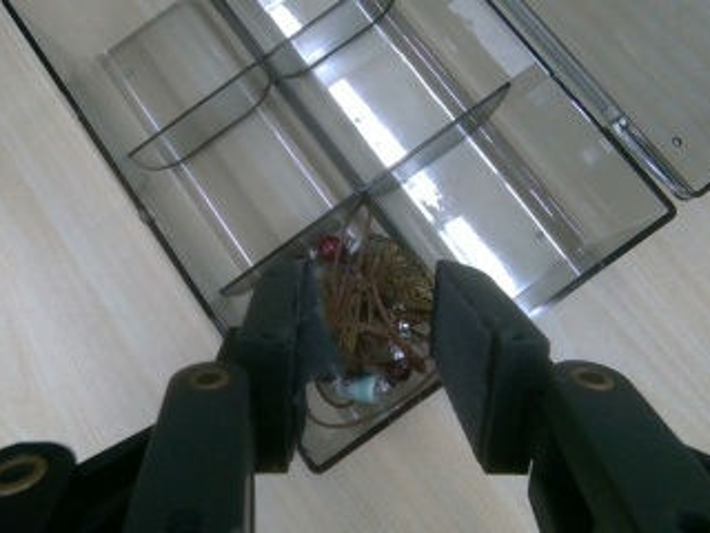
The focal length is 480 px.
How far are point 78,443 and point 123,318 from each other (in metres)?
0.050

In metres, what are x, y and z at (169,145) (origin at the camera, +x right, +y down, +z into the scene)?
(-0.068, -0.044, 0.172)

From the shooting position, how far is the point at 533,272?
179 millimetres

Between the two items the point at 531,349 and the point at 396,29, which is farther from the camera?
the point at 396,29

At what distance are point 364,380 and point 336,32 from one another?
5.05 inches

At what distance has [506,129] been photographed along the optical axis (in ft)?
0.605

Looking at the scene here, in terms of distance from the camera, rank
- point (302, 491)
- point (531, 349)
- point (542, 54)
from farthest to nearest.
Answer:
1. point (302, 491)
2. point (542, 54)
3. point (531, 349)

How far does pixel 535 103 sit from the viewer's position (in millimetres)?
185

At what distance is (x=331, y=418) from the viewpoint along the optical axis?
0.174 meters

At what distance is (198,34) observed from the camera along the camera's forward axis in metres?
0.193

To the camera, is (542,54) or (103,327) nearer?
(542,54)

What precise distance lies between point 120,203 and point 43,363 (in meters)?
0.070

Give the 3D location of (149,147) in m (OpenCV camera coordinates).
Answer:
(-0.074, -0.043, 0.168)

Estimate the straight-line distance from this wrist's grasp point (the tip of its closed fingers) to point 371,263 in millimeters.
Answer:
52

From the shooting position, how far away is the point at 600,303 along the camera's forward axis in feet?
0.585

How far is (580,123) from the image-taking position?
184mm

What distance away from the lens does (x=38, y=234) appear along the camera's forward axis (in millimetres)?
186

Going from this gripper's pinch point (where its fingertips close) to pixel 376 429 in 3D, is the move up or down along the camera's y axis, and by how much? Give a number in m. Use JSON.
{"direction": "down", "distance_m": 0.035}

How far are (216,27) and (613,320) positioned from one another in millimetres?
190

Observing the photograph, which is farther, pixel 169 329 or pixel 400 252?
pixel 169 329

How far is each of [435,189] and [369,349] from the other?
6.6 cm

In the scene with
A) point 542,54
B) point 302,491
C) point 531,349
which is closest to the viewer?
point 531,349

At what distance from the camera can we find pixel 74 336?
181 mm

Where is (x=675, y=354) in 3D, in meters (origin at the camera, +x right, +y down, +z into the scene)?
(0.113, 0.031, 0.177)

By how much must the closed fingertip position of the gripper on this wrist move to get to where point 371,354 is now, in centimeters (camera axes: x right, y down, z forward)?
(0.4, 2.0, 4.5)

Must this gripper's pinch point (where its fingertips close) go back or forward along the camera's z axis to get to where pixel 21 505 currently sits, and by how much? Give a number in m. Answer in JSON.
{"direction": "back", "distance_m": 0.065}
